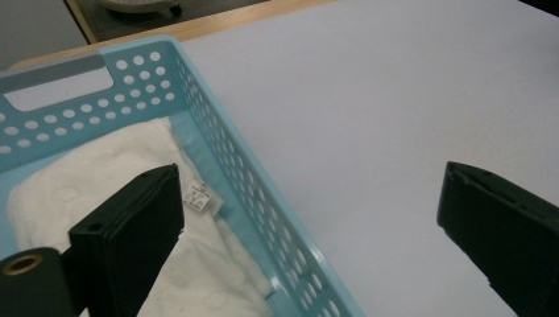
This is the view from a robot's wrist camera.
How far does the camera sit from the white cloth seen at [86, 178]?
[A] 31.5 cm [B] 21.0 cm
B
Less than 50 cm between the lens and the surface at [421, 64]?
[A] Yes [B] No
A
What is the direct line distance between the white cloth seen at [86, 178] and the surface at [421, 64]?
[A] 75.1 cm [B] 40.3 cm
B
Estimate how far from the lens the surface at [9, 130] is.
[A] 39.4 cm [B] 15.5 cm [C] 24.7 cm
C
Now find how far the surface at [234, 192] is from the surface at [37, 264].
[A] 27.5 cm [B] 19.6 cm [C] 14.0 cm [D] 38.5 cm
B
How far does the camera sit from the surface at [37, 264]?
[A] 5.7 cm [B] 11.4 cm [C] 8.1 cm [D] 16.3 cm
A
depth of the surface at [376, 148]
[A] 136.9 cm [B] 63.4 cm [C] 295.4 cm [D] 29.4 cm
D
